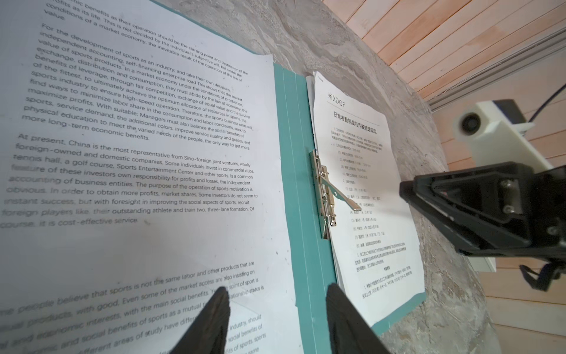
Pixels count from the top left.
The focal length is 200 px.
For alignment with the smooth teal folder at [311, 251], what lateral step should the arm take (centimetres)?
That's 3.7 centimetres right.
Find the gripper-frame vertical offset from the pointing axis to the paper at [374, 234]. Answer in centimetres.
The gripper should go 9.8 centimetres down.
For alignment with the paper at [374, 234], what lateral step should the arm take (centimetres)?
That's 13.9 centimetres right.
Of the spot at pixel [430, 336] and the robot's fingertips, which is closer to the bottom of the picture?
The spot at pixel [430, 336] is closer to the bottom edge than the robot's fingertips.
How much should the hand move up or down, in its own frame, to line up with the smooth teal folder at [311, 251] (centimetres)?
Move the gripper 6.4 centimetres down.
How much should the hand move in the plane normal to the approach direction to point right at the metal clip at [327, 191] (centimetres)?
It's 6.1 centimetres right and 2.6 centimetres down.
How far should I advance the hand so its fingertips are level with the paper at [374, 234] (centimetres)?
Looks like 15.5 centimetres.
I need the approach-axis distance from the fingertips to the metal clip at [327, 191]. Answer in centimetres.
The metal clip at [327, 191]: 14.3 centimetres.
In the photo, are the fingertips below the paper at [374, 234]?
Yes.
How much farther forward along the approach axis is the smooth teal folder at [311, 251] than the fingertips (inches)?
3.6 inches from the fingertips.
